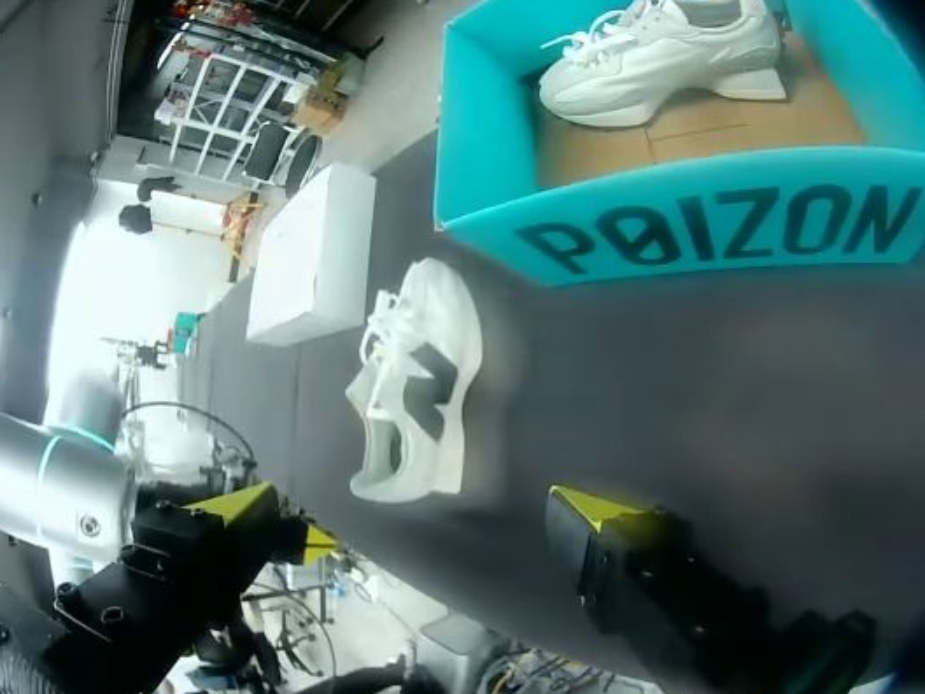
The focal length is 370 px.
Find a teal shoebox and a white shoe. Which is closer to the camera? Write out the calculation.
Teal shoebox: pixel (489, 177), depth ≈ 30.5 cm
White shoe: pixel (423, 344), depth ≈ 40.1 cm
Comparison: 30.5 < 40.1
Closer to the camera: teal shoebox
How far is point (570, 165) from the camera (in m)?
0.334
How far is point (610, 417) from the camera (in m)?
0.296
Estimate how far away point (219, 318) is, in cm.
165.6
